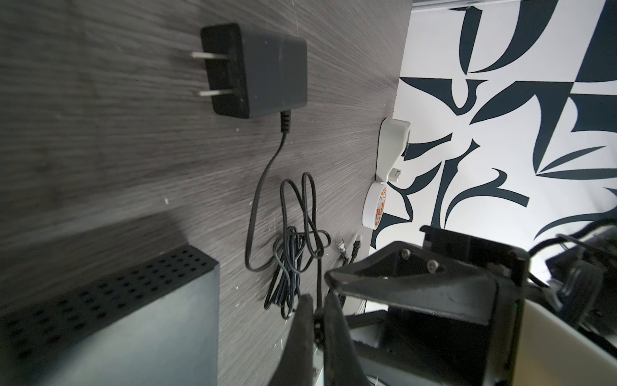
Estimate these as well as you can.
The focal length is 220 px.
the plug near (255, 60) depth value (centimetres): 9.4
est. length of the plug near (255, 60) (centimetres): 5.3
